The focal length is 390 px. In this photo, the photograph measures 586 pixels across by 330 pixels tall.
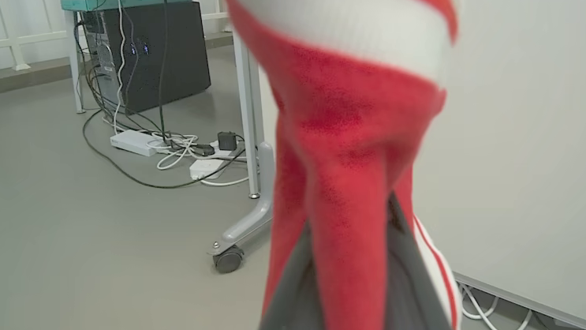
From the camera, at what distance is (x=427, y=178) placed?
0.682 metres

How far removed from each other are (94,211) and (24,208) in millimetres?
215

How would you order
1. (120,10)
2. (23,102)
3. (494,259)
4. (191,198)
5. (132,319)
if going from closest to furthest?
1. (494,259)
2. (132,319)
3. (191,198)
4. (120,10)
5. (23,102)

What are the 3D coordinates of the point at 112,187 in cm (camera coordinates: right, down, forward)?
(-55.2, 6.8, 129.9)

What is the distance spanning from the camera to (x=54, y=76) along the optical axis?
2.514m

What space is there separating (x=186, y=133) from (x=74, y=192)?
52.4 cm

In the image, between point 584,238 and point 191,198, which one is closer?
point 584,238

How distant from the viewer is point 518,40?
1.628ft

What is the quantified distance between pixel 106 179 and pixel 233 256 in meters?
0.660

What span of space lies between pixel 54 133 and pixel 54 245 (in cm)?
85.1

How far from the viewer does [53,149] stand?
159.5cm

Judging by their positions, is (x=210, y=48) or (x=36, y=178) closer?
(x=36, y=178)

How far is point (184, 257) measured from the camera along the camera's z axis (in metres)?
0.967

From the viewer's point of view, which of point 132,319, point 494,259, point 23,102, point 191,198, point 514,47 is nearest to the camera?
point 514,47

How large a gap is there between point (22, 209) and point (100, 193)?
0.199 meters

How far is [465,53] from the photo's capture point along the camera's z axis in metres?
0.552

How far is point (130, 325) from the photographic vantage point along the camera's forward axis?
800mm

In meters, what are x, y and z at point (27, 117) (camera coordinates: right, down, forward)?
(-1.197, -0.220, 1.941)

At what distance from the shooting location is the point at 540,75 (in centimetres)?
49.4

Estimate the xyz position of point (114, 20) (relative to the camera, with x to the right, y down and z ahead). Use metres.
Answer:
(-0.727, -0.597, 1.697)

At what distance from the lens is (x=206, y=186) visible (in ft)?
4.127

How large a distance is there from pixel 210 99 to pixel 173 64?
0.248 metres

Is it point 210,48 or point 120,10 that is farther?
point 210,48
